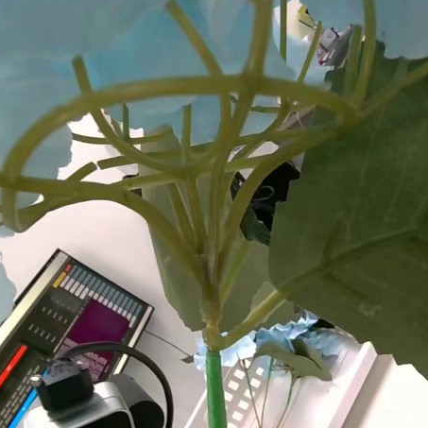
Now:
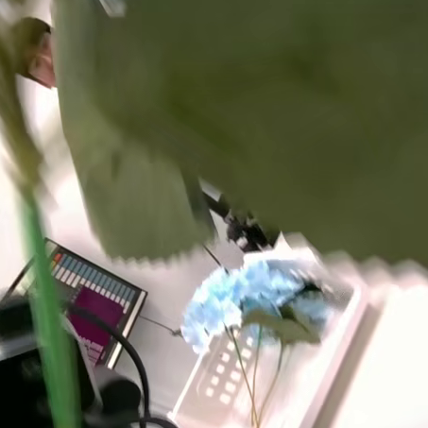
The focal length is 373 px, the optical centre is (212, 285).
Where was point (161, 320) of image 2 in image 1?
[166, 337]
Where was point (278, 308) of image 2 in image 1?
[291, 342]
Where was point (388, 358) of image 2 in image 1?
[400, 402]
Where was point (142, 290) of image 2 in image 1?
[149, 305]
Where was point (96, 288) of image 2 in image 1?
[104, 301]
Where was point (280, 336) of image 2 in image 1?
[291, 370]
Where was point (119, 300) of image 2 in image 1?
[126, 314]
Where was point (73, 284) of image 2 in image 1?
[81, 296]
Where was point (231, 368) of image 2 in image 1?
[240, 396]
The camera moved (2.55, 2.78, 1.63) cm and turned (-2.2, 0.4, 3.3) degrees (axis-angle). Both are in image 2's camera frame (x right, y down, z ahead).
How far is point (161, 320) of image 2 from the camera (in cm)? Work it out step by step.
Match in image 1: (166, 337)
Lens distortion: small
Without the rotation = (166, 337) rotated by (2.2, -0.4, -3.3) degrees = (166, 325)
Shift in x = 166 − 161 = 5 px, too small to triangulate
Depth by eye ≈ 213.2 cm
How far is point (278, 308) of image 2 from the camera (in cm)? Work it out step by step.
Match in image 1: (291, 342)
Lens distortion: small
Without the rotation = (291, 342) rotated by (2.2, -0.4, -3.3) degrees = (291, 323)
Shift in y = 323 − 308 = 15 px
Pixels from centre = 323 − 285 = 38 px
Depth = (focal length × move down − pixels from centre × move ahead) ÷ shift = (373 × 2.78 − 38 × 1.63) ÷ 15 = (1036.94 − 61.94) ÷ 15 = 975 ÷ 15 = 65.0 cm
